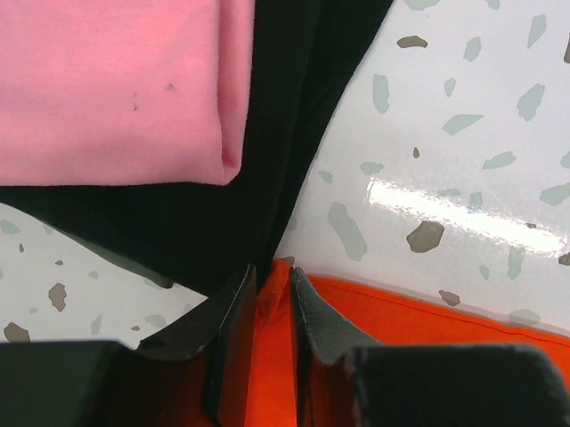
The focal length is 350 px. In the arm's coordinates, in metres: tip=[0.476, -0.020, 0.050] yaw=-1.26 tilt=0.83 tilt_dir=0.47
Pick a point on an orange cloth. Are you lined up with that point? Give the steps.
Orange cloth: pixel (396, 319)
Where the gripper would land, going straight down: (285, 261)
Gap right in the picture ≈ 0.057 m
Gap up in the picture ≈ -0.028 m
Picture right, in the arm's axes = (cos(yaw), sin(yaw)) = (cos(-1.26), sin(-1.26)) = (0.306, -0.952)
Picture up, in the arm's axes = (-sin(yaw), cos(yaw)) = (0.952, 0.306)
Move = gap right × picture right + gap up × picture up = 0.057 × (0.306, -0.952) + (-0.028) × (0.952, 0.306) = (-0.009, -0.063) m
Goal = tip + move = (0.476, -0.020) + (-0.009, -0.063) = (0.467, -0.083) m
Distance to move = √((-0.009)² + (-0.063)²) = 0.064 m
Lined up (within 0.02 m)? 0.064 ≥ 0.02, so no
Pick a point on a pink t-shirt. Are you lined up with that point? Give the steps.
Pink t-shirt: pixel (123, 91)
Where the gripper would land, going straight down: (285, 261)
Gap right in the picture ≈ -0.044 m
Gap up in the picture ≈ 0.068 m
Picture right, in the arm's axes = (cos(yaw), sin(yaw)) = (cos(-1.26), sin(-1.26)) = (0.306, -0.952)
Picture up, in the arm's axes = (-sin(yaw), cos(yaw)) = (0.952, 0.306)
Move = gap right × picture right + gap up × picture up = -0.044 × (0.306, -0.952) + 0.068 × (0.952, 0.306) = (0.051, 0.063) m
Goal = tip + move = (0.476, -0.020) + (0.051, 0.063) = (0.527, 0.043) m
Distance to move = √(0.051² + 0.063²) = 0.081 m
Lined up (within 0.02 m)? 0.081 ≥ 0.02, so no
